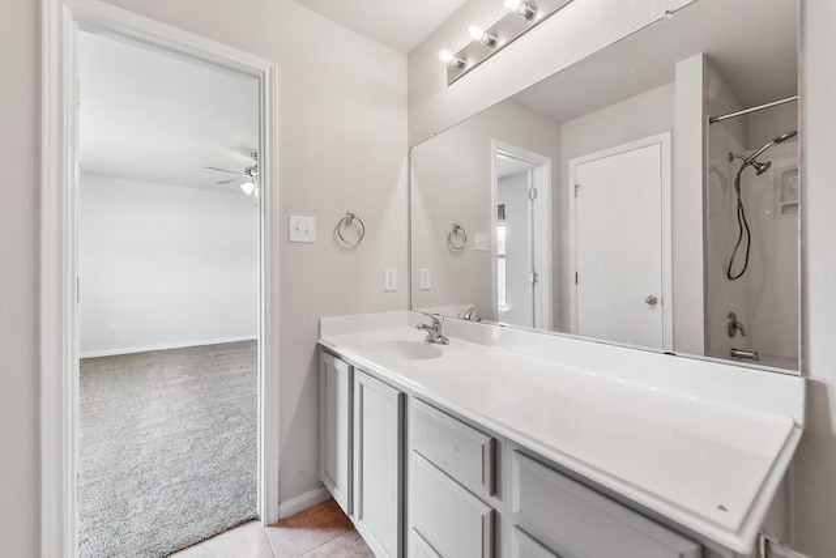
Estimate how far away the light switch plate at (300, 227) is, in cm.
157.3
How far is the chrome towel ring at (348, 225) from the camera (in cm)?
172.4
